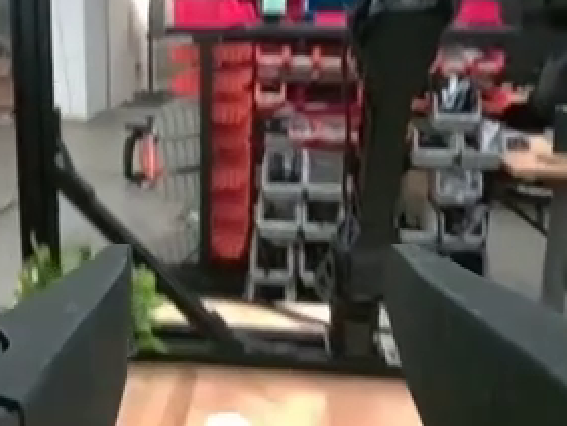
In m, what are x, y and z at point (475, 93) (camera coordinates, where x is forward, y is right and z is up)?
(2.313, 0.648, 0.413)

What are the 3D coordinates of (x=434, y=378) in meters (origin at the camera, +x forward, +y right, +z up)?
(0.093, 0.020, -0.022)

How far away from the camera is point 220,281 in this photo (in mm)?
2851

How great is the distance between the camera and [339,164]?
248.6 centimetres

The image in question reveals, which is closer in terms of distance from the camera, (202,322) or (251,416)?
(251,416)

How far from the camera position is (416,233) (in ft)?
8.02

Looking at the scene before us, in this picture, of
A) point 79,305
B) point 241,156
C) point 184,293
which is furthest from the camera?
point 241,156

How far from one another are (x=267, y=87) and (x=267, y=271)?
745mm

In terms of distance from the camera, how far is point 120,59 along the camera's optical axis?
5.14 m

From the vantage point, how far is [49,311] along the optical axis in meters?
0.08

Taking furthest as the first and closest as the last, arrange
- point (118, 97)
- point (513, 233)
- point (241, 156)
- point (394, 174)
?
point (118, 97)
point (513, 233)
point (241, 156)
point (394, 174)

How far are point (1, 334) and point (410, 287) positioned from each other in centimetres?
5.8

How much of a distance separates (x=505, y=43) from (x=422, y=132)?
1.353 feet

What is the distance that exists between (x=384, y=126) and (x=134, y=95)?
487.3 cm

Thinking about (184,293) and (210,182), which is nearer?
(184,293)

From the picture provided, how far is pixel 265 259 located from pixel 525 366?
259.8cm

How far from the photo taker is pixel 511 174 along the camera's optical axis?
245.1cm

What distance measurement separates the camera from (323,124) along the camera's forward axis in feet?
8.44

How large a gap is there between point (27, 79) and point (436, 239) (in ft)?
6.38

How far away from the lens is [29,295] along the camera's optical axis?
629 millimetres

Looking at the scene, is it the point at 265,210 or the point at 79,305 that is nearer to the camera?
the point at 79,305

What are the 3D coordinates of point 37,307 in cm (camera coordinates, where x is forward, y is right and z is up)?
(7.7, -3.0, -1.2)

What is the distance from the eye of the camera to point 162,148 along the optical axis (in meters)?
2.97
